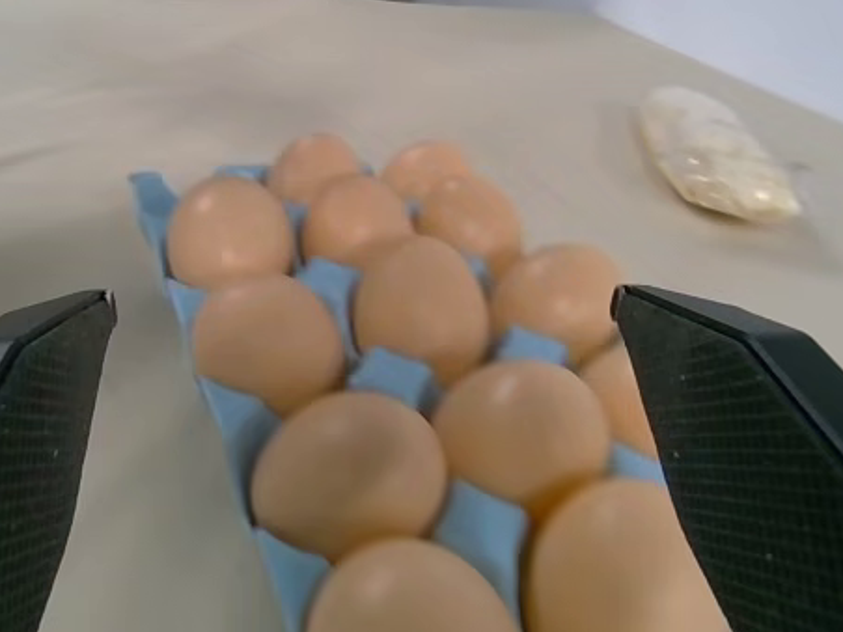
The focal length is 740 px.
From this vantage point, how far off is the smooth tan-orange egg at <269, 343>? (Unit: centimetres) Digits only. 20.0
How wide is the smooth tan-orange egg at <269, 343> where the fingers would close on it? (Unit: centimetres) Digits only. 4.3
